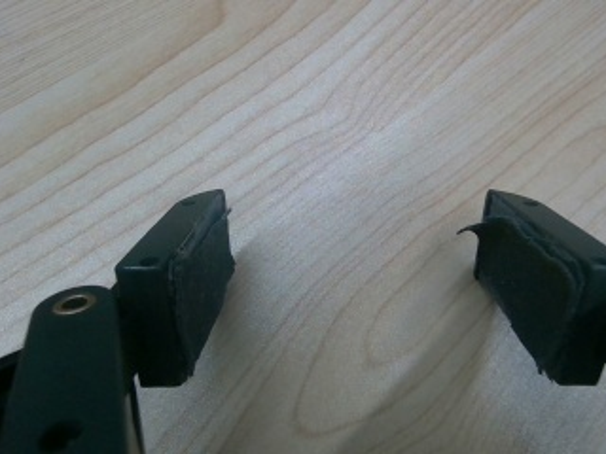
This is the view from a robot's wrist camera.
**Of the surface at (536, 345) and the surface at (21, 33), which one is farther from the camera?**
surface at (21, 33)

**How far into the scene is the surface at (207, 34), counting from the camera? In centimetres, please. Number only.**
14.6

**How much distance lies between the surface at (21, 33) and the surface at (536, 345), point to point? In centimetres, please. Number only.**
18.5

